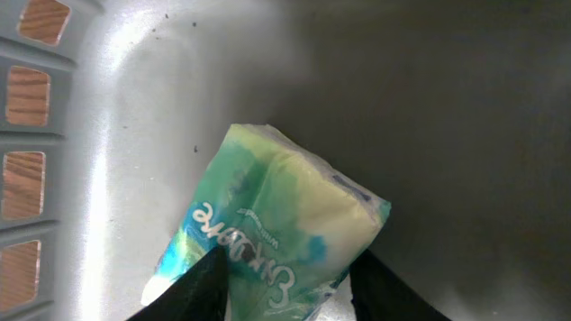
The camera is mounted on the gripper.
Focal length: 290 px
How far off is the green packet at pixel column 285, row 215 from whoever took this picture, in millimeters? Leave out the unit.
74

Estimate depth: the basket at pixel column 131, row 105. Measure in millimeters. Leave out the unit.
118

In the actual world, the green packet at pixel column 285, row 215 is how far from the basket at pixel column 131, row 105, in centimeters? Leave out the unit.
8.4

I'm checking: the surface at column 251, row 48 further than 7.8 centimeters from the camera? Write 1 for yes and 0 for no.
1

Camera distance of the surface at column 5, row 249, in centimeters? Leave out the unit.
10.7

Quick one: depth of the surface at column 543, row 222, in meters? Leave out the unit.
0.083

